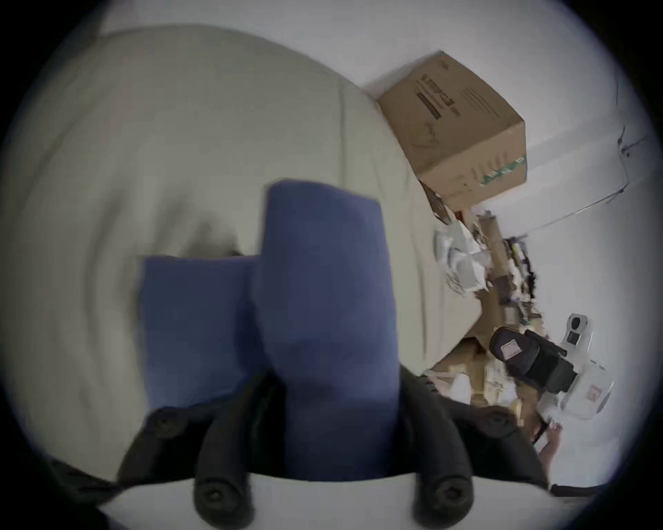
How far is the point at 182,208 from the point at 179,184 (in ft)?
0.099

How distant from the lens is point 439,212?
0.745 meters

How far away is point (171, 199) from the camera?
141 mm

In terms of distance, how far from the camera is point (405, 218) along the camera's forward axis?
18.81 inches

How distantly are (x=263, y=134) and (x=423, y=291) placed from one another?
0.452m

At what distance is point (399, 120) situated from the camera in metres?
0.703

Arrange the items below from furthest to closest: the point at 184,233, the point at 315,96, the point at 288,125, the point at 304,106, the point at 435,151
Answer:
the point at 435,151 > the point at 315,96 > the point at 304,106 > the point at 288,125 > the point at 184,233

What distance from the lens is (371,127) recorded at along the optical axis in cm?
57.6

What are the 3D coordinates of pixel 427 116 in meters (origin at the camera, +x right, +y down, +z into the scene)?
(0.398, -0.623, 0.596)

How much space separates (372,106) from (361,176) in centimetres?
74.0

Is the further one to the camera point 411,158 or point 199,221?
point 411,158

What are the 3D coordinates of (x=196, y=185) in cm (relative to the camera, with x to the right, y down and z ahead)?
(-14.0, -8.4, 16.2)

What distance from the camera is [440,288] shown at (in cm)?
51.6

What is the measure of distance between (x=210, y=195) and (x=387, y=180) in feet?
1.436

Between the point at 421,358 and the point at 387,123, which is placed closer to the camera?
the point at 421,358

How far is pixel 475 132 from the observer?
458mm

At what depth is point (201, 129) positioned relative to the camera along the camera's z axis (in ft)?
0.573

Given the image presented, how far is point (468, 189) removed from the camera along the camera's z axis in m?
0.709

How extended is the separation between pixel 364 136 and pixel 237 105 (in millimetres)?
382

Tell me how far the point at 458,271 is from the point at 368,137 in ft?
1.839

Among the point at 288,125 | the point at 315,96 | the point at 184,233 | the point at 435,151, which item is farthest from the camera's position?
the point at 435,151

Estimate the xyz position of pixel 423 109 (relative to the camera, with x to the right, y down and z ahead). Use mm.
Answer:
(394, -670, 604)

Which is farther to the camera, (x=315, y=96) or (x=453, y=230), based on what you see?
(x=453, y=230)
